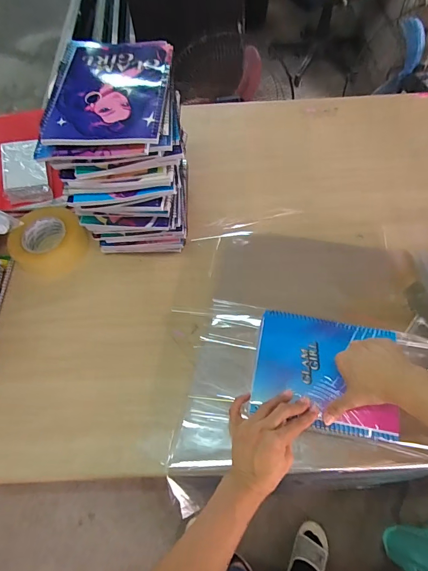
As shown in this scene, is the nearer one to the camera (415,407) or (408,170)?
(415,407)

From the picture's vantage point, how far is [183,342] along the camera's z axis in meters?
0.60

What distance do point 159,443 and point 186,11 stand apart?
2464 millimetres

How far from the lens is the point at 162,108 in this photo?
46.3cm

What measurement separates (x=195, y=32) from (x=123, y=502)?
8.313ft

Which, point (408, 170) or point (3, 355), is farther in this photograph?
point (408, 170)

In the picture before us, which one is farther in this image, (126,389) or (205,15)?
(205,15)

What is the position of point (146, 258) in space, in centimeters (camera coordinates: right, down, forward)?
(-13.2, -5.2, 69.1)

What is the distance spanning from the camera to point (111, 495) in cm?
135.7

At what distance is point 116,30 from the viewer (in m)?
2.29

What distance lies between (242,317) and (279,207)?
0.932 feet

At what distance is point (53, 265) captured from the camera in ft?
2.19

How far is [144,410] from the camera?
558 millimetres

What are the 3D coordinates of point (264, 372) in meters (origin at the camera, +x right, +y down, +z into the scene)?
(0.074, 0.128, 0.521)

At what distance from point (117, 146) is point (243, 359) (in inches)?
14.63

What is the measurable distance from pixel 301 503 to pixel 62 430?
1.01 metres

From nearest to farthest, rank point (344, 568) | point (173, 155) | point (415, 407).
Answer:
point (415, 407), point (173, 155), point (344, 568)

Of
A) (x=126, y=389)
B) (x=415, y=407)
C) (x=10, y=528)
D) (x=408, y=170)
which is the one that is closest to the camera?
(x=415, y=407)

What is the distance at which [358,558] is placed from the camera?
1198 millimetres

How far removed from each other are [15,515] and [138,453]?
3.858ft

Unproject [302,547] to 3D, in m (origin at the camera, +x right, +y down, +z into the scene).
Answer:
(0.300, 0.885, 1.195)

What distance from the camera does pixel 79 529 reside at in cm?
129.8

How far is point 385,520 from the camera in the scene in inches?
49.02
